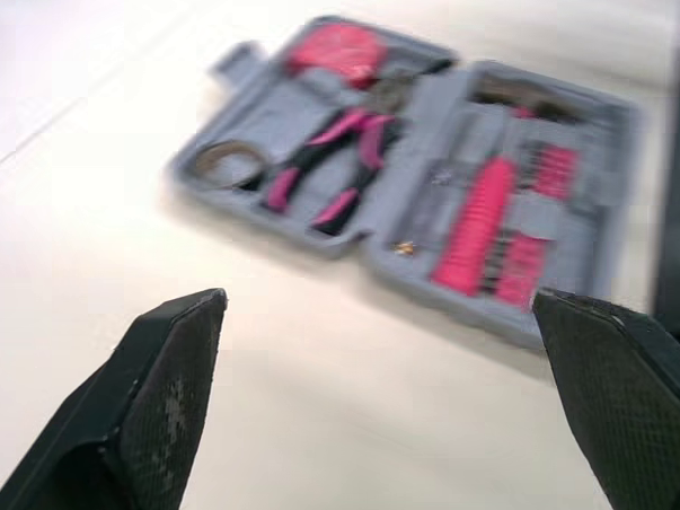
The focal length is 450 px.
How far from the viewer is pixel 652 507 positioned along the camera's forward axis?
6.3 cm

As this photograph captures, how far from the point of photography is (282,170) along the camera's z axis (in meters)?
0.260

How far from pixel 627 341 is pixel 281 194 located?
20.1cm

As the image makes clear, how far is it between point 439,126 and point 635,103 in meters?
0.160

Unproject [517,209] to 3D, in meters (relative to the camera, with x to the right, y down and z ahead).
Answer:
(0.099, -0.025, 0.247)

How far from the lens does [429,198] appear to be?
25.8 centimetres

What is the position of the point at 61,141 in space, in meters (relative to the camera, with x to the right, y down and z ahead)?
(-0.188, -0.076, 0.299)

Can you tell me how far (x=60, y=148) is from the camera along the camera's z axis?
294mm

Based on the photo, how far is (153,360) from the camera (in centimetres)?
6.4

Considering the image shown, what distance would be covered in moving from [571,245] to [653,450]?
0.204 m

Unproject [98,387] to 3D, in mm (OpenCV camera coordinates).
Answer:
(-33, 18, 61)

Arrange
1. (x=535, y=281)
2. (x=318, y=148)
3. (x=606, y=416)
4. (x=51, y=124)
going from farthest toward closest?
(x=51, y=124) → (x=318, y=148) → (x=535, y=281) → (x=606, y=416)

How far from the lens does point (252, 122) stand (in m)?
0.293

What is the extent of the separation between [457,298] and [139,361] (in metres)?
0.173

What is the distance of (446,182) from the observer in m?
0.265

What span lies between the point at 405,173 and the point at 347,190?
0.037 metres

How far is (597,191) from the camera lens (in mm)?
263

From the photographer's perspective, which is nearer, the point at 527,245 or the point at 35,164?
the point at 527,245

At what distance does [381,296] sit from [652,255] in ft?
0.524

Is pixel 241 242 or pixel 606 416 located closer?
pixel 606 416

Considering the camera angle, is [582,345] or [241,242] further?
[241,242]

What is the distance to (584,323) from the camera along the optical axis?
0.080 m

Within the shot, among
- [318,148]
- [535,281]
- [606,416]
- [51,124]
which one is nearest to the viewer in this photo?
[606,416]
